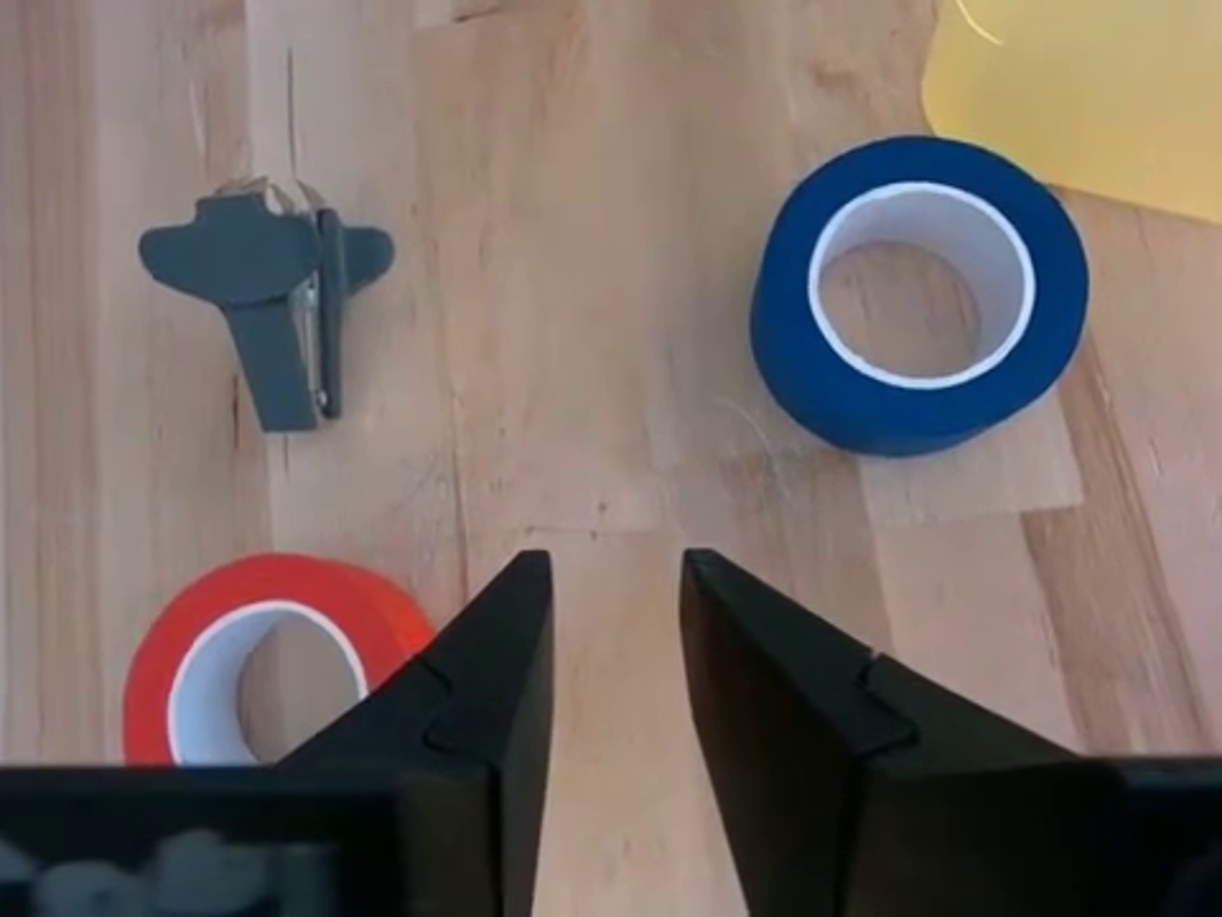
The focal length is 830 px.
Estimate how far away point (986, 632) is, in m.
0.169
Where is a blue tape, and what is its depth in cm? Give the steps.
Pixel: (790, 304)
Endpoints: (759, 264), (1079, 335)
Span in the image = √((1079 − 759)² + (335 − 264)²) = 328 px
Real span ≈ 6.1 cm
Depth = focal length × real span ÷ span in the image = 830 × 6.1 ÷ 328 = 15.4 cm
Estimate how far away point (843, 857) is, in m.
0.067
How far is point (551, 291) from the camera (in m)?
0.195
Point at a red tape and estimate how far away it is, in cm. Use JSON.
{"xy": [164, 701], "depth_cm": 16.6}
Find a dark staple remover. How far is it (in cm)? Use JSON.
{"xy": [276, 291], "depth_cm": 16.5}
